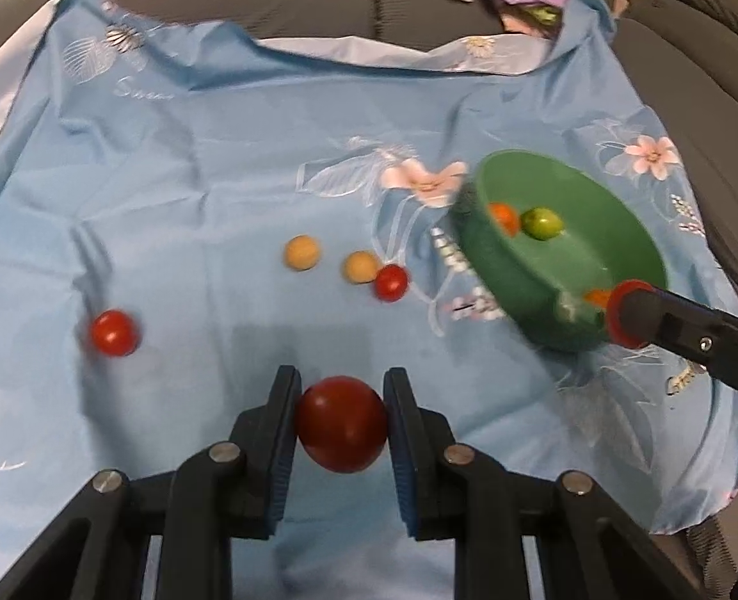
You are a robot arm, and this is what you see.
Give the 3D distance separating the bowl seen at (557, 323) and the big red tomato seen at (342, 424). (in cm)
roughly 20.9 centimeters
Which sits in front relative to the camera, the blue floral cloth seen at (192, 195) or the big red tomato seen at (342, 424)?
the big red tomato
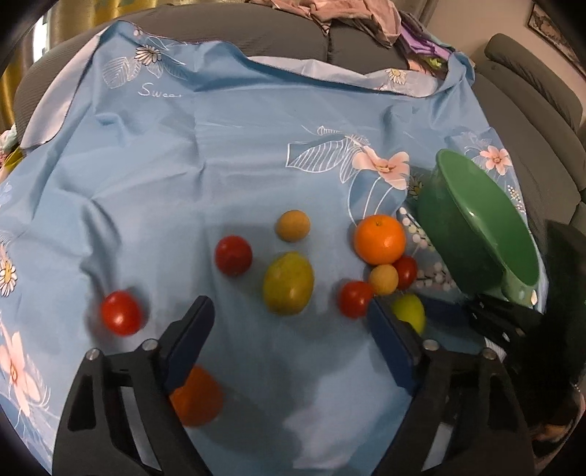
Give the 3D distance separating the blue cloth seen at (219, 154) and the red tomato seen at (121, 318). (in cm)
roughly 16.3 centimeters
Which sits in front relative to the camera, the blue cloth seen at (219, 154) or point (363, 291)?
point (363, 291)
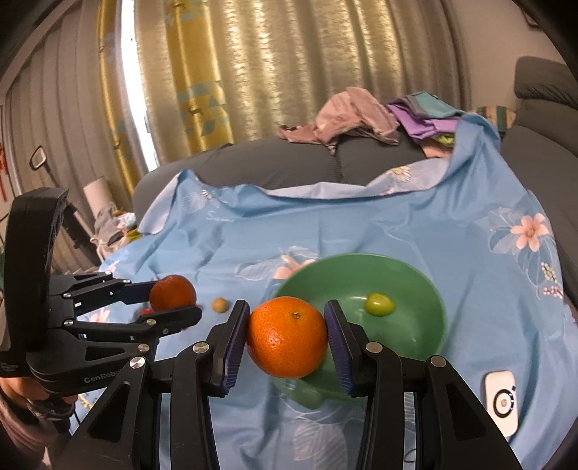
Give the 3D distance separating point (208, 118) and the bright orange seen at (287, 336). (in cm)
roughly 112.3 centimeters
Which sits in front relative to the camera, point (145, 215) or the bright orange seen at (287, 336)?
the bright orange seen at (287, 336)
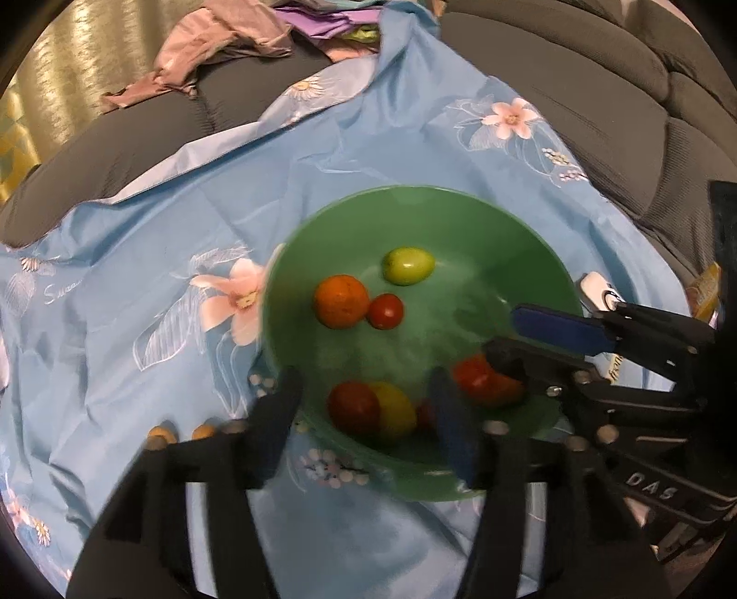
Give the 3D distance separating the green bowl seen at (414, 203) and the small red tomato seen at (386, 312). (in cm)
roughly 9.3 centimeters
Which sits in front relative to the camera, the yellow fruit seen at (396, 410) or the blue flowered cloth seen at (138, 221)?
the yellow fruit
